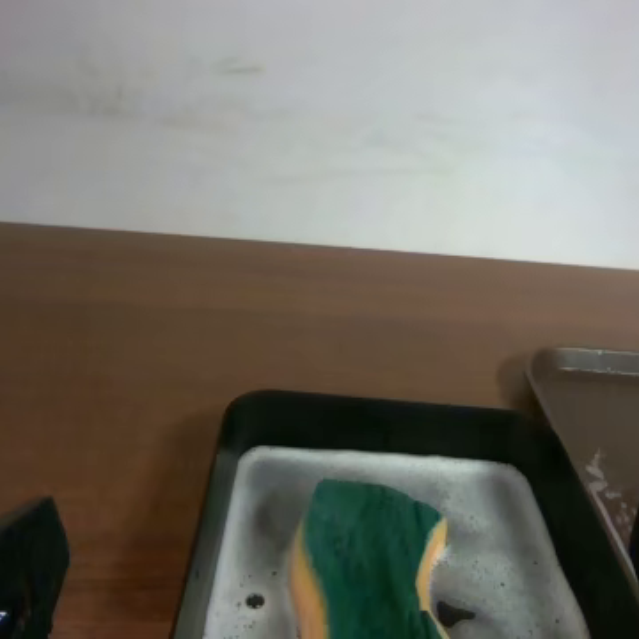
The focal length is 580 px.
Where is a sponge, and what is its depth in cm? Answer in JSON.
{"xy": [370, 542], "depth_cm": 26.0}
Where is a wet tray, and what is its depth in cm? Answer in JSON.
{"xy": [526, 570], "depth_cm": 29.1}
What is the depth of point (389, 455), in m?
0.350
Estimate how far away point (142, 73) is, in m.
0.528
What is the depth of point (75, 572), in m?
0.265
